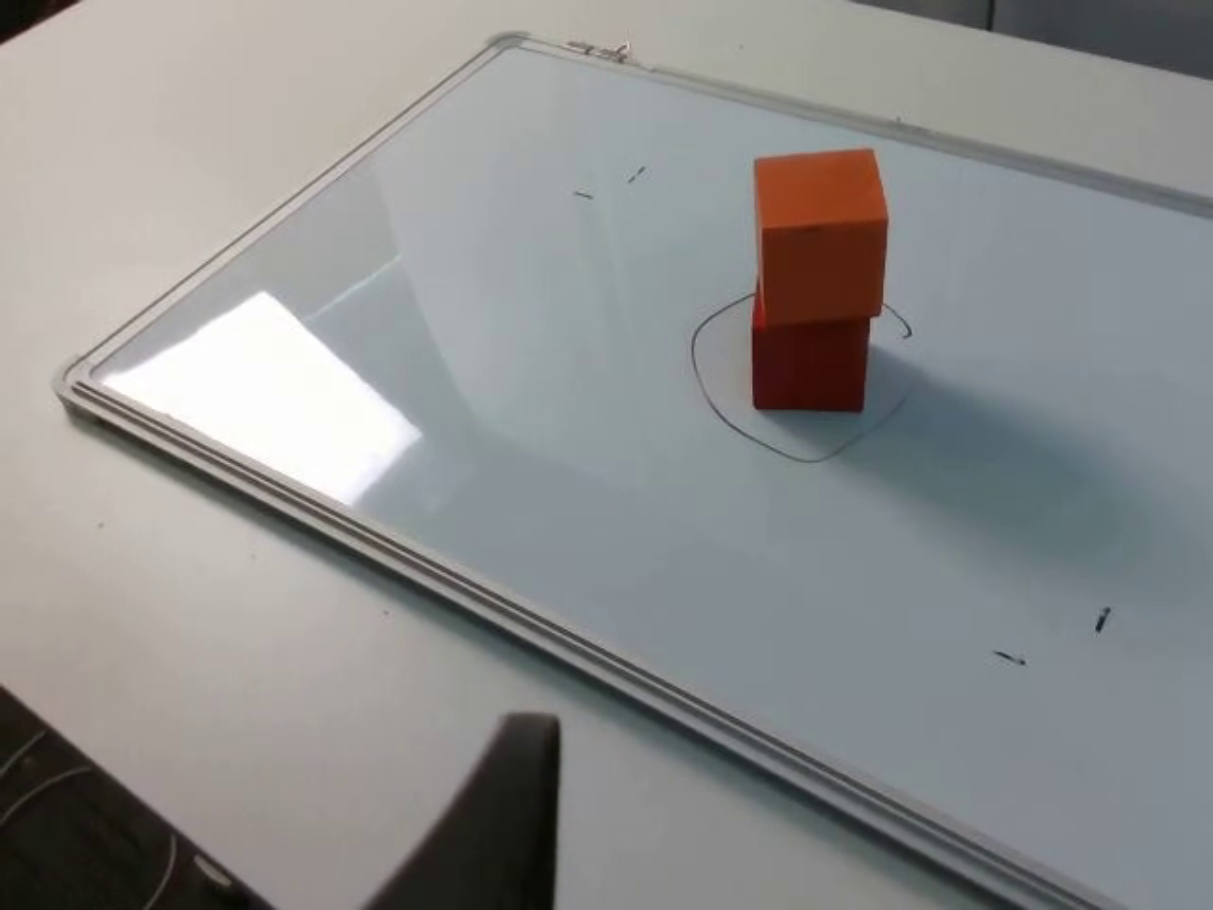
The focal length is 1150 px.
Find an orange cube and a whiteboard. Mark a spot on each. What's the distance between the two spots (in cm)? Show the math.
Orange cube: pixel (819, 203), depth ≈ 46.3 cm
Whiteboard: pixel (440, 361), depth ≈ 58.1 cm
Gap in the image plane ≈ 17.6 cm
Depth gap = 58.1 - 46.3 = 11.8 cm
Distance = √(gap in the image plane² + depth gap²) = √(17.6² + 11.8²) = 21.2 cm
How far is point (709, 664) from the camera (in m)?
0.448
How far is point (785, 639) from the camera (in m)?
0.451
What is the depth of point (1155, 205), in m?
0.606
